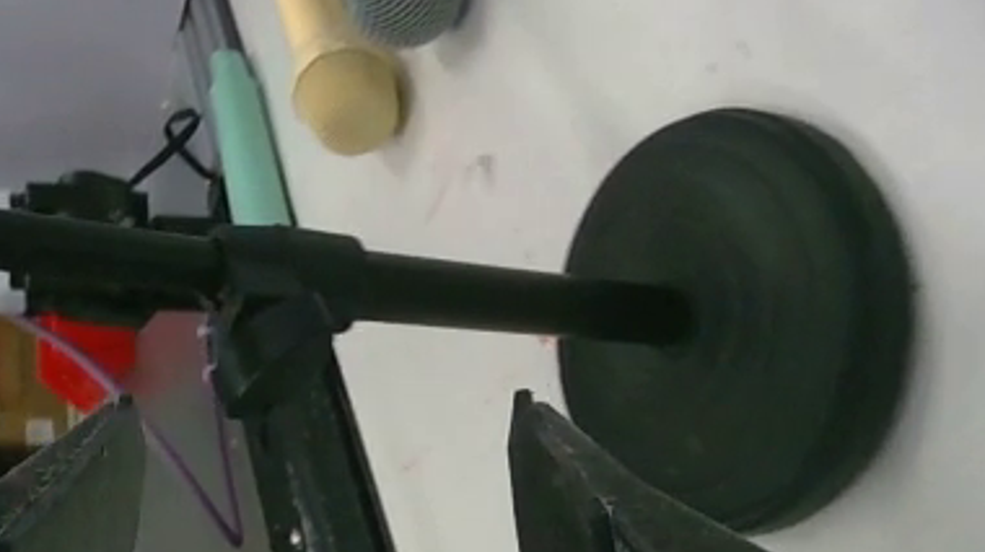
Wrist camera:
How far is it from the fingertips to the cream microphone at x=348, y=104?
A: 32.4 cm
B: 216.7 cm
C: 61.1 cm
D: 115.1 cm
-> A
